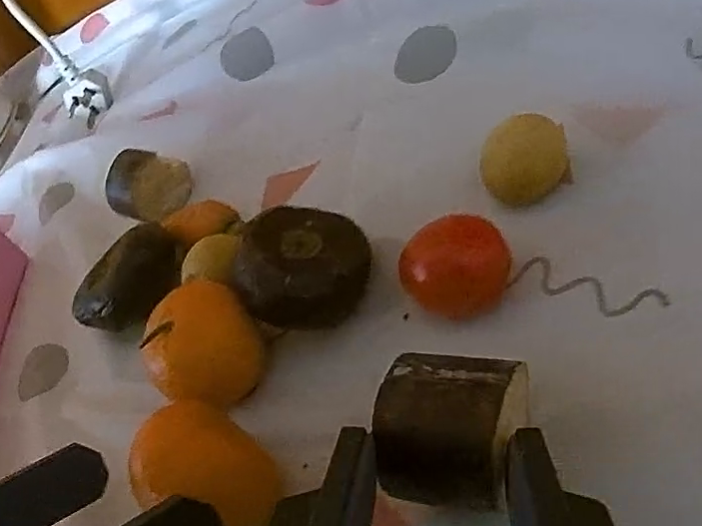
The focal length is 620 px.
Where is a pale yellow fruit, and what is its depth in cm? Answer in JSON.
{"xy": [527, 150], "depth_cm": 17.8}
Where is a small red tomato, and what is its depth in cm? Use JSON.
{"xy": [454, 266], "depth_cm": 16.1}
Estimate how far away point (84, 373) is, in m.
0.213
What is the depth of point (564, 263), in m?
0.170
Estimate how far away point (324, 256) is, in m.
0.178
